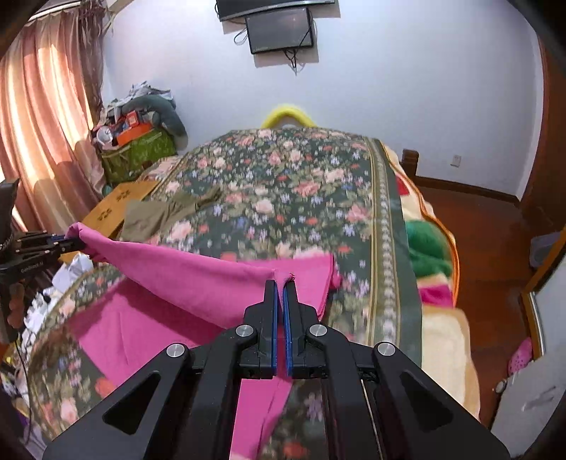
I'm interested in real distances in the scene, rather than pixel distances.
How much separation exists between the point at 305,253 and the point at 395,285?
0.494ft

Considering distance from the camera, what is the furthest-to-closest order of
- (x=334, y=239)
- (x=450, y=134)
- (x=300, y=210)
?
(x=450, y=134) > (x=300, y=210) > (x=334, y=239)

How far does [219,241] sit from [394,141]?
143.0 cm

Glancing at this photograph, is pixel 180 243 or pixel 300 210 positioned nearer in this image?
pixel 180 243

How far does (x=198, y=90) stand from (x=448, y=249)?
5.806 feet

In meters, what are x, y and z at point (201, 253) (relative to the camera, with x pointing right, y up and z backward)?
(-0.133, -0.033, -0.371)

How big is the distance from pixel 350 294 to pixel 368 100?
1369mm

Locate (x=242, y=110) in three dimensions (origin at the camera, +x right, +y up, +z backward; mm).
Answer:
(-244, 896, -1392)

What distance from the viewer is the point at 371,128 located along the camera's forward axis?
1.253 meters

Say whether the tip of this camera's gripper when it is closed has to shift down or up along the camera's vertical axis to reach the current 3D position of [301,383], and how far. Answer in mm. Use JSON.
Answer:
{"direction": "down", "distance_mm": 117}

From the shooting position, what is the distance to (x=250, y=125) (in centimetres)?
146.5

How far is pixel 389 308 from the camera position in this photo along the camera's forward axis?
217 millimetres

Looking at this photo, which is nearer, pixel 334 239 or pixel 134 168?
pixel 334 239

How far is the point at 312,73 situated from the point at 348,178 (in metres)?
1.087

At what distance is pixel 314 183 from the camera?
0.527 metres

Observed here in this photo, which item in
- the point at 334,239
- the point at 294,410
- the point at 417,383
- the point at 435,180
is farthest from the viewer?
the point at 435,180

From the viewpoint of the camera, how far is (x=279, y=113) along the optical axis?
1336 mm

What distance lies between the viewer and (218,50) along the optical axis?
42.49 inches

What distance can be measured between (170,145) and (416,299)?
1.954 m

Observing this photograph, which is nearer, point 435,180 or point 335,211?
point 335,211

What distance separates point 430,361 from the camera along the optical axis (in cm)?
15.5

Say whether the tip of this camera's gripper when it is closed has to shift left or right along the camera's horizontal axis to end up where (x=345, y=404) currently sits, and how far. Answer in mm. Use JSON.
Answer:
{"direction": "right", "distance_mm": 18}

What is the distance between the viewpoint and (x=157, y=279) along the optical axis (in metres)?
0.176

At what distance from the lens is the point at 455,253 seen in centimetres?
27.3

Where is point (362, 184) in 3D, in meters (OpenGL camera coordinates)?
(0.194, 0.111, -0.457)

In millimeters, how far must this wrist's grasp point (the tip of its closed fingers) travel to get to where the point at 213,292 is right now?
55

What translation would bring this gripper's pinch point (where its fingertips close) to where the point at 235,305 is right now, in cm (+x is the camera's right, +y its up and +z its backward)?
(-3.0, -1.4, -1.8)
